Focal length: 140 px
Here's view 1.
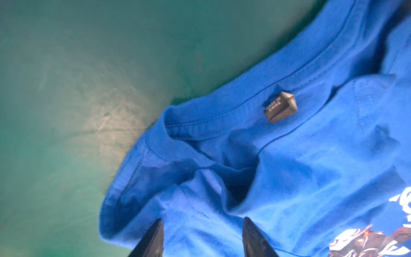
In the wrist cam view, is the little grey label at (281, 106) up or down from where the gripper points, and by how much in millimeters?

58 up

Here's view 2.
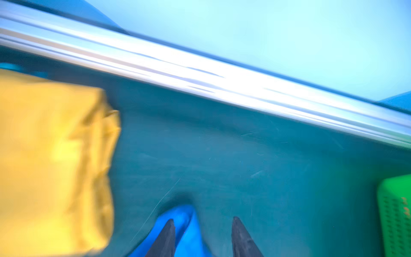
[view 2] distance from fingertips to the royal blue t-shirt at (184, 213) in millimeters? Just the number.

125

